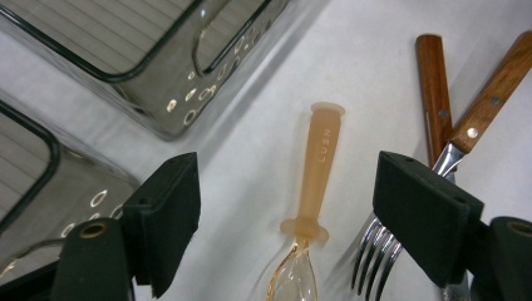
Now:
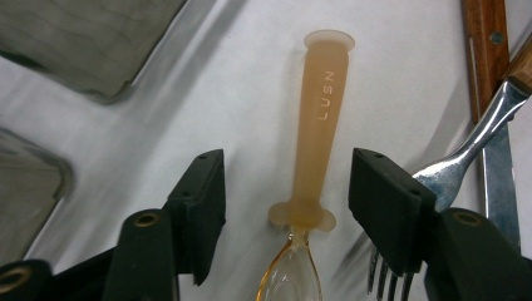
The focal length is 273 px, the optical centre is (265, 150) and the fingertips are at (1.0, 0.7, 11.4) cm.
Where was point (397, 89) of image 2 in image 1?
[375, 144]
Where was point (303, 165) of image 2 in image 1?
[306, 193]
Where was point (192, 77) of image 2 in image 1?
[231, 126]
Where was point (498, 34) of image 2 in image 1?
[444, 111]
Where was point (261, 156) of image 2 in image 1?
[276, 185]
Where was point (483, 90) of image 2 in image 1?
[436, 149]
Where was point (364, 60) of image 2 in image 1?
[352, 123]
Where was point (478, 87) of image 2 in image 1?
[432, 146]
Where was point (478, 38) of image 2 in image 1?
[431, 112]
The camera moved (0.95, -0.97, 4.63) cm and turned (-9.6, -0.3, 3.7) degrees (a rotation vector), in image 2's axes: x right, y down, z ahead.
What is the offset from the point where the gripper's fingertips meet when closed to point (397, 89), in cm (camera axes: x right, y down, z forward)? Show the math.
In image 1: (375, 144)
Lens distortion: small
Corrected for the turn = (375, 144) rotated by (9.6, 0.3, -3.7) degrees = (377, 90)
Shift in x = 377 − 397 = -20 px
Pixels from centre = 377 − 265 = 112 px
Depth = (focal length × move right − pixels from centre × move ahead) ÷ shift = (273 × 0.95 − 112 × 4.63) ÷ (-20) = (259.35 − 518.56) ÷ (-20) = -259.21 ÷ (-20) = 13.0 cm
Right of the camera = (x − centre x) × depth ÷ focal length = (397 − 265) × 13.0 ÷ 273 = 6.3 cm
Down from the camera = (y − centre y) × depth ÷ focal length = (89 − 150) × 13.0 ÷ 273 = -2.9 cm
Offset = (right, down, depth) − fingertips = (6.3, -2.9, 13.0) − (1.0, 0.7, 11.4) = (5.3, -3.6, 1.6) cm
Would closing now pinch that exact spot? no
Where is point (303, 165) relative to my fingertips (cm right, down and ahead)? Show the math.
In image 1: (306, 193)
Lens distortion: small
Corrected for the turn = (306, 193) rotated by (9.6, 0.3, -3.7) degrees = (308, 144)
Shift in y = 144 − 165 = -21 px
Pixels from centre = 144 − 150 = -6 px
Depth = (focal length × move down − pixels from centre × move ahead) ÷ shift = (273 × (-0.97) − (-6) × 4.63) ÷ (-21) = (-264.81 − (-27.78)) ÷ (-21) = -237.03 ÷ (-21) = 11.3 cm
Right of the camera = (x − centre x) × depth ÷ focal length = (303 − 265) × 11.3 ÷ 273 = 1.6 cm
Down from the camera = (y − centre y) × depth ÷ focal length = (165 − 150) × 11.3 ÷ 273 = 0.6 cm
Offset = (right, down, depth) − fingertips = (1.6, 0.6, 11.3) − (1.0, 0.7, 11.4) = (0.6, -0.1, -0.1) cm
Would closing now pinch that exact spot? yes
